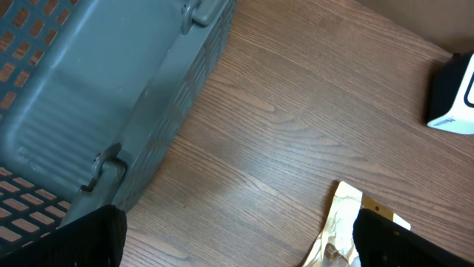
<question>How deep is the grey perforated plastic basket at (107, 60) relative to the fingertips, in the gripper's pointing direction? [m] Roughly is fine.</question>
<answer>around 0.33 m</answer>
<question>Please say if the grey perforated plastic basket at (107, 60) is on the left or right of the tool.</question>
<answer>left</answer>
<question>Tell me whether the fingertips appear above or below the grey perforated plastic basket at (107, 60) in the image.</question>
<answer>below</answer>
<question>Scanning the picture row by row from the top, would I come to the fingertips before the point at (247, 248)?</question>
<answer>yes</answer>
